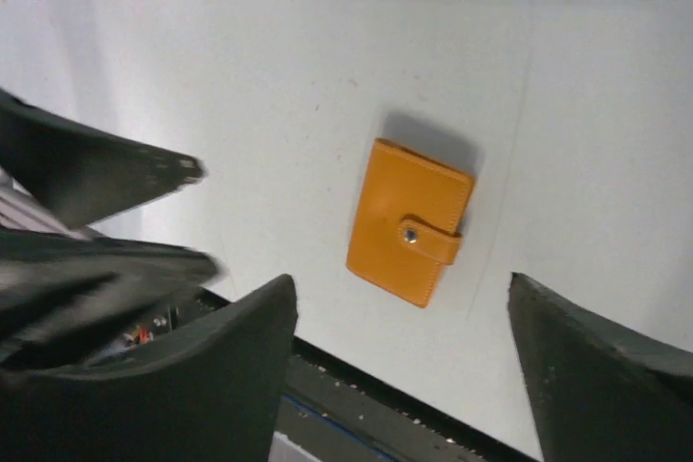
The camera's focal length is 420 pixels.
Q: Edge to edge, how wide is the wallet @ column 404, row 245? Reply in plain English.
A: The breadth of the wallet @ column 404, row 245 is about 3.2 in.
